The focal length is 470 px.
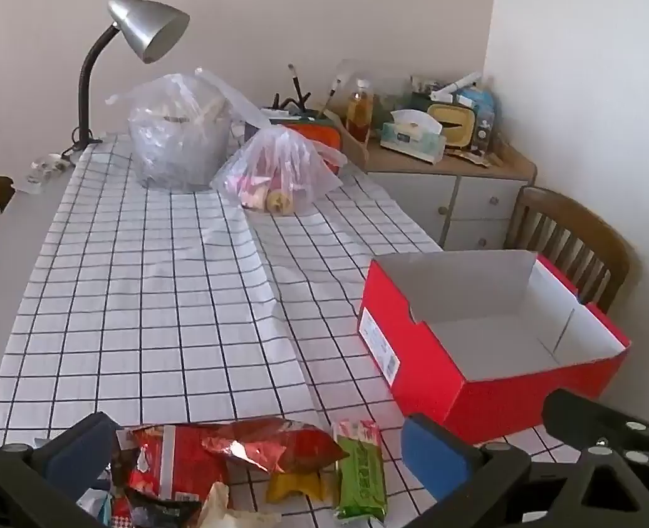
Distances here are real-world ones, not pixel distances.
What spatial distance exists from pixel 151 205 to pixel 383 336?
1.714 ft

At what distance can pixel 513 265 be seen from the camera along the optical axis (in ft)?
2.051

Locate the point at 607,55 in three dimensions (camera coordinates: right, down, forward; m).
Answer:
(0.770, -0.563, 0.993)

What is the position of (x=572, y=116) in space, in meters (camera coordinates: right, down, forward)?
(0.715, -0.427, 1.158)

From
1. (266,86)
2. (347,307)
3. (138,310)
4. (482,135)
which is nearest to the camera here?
(138,310)

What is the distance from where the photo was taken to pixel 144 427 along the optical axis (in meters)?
0.370

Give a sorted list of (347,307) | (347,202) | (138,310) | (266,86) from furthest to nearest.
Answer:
1. (266,86)
2. (347,202)
3. (347,307)
4. (138,310)

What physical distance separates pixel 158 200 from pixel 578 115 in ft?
3.652

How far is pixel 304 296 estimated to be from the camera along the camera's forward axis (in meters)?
0.637

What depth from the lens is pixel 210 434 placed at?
371mm

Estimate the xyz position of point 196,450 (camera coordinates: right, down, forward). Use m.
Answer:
(-0.104, 0.155, 0.357)

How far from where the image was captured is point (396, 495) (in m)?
0.387

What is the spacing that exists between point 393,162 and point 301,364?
76.9 centimetres

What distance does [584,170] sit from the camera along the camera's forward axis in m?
1.149

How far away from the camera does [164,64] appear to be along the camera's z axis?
1099 mm

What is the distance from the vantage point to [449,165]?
1.234 m

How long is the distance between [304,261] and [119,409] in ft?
1.231

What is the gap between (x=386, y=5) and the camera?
1.236m

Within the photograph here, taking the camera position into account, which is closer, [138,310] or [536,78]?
[138,310]

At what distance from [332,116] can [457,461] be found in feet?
3.944

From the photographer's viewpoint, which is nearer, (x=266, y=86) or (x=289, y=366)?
(x=289, y=366)

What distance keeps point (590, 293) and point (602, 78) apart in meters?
0.571

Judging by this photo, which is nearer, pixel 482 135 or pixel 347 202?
pixel 347 202
